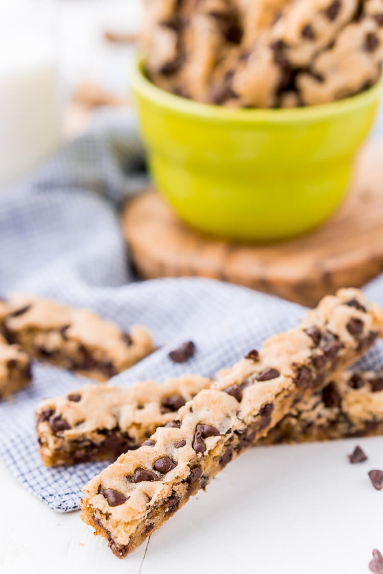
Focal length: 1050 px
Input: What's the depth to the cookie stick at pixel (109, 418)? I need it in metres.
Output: I'd say 0.464m.
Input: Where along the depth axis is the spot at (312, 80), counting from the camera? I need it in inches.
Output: Roughly 21.8in from the viewpoint.
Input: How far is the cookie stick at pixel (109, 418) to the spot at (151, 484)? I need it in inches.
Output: ~2.0in
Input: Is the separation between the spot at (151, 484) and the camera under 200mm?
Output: No.
